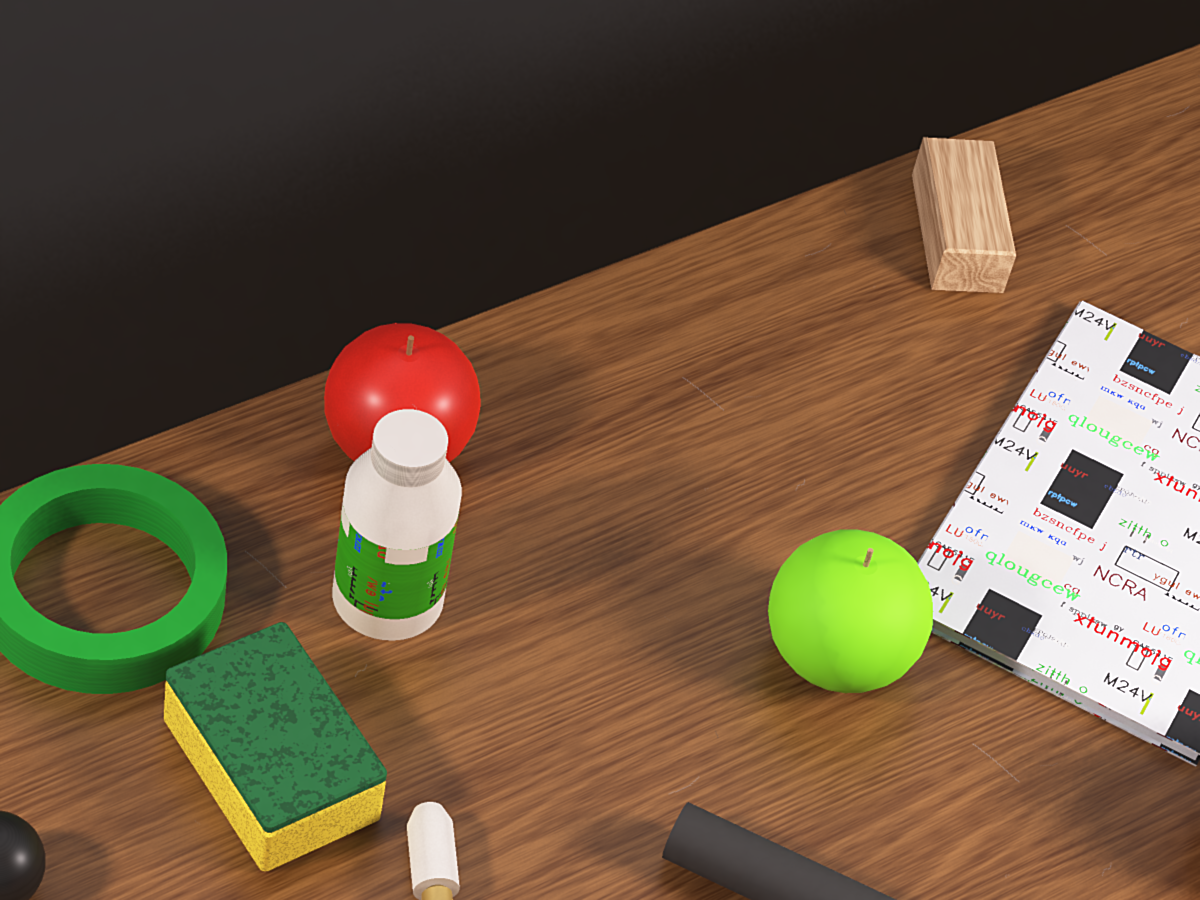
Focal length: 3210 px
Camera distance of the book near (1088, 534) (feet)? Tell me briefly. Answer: Estimated at 4.7 ft.
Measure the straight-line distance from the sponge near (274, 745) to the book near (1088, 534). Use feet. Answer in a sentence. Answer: I'd say 1.3 ft.
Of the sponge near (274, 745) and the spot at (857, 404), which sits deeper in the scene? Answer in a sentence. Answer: It's the spot at (857, 404).
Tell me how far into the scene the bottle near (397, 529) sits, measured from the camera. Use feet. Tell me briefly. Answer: Looks like 4.2 ft.
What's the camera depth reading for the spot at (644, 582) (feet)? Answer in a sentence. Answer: It's about 4.6 ft away.
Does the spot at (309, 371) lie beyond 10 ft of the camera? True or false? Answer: False
